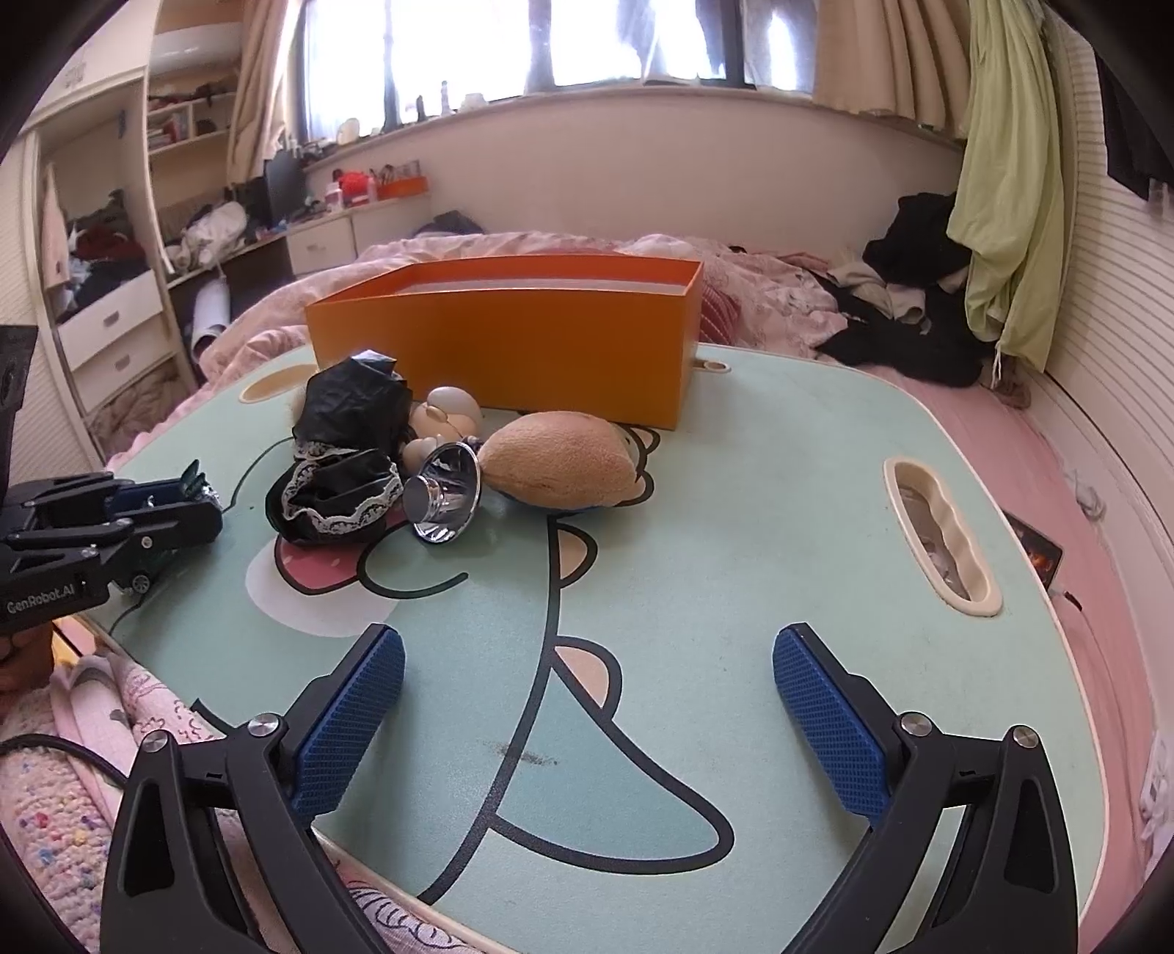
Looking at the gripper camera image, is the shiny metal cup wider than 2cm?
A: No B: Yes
B: Yes
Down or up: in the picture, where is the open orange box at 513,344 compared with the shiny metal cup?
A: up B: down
A: up
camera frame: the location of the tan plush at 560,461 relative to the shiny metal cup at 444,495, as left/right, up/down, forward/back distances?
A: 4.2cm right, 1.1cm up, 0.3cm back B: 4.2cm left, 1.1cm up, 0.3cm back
A: 4.2cm right, 1.1cm up, 0.3cm back
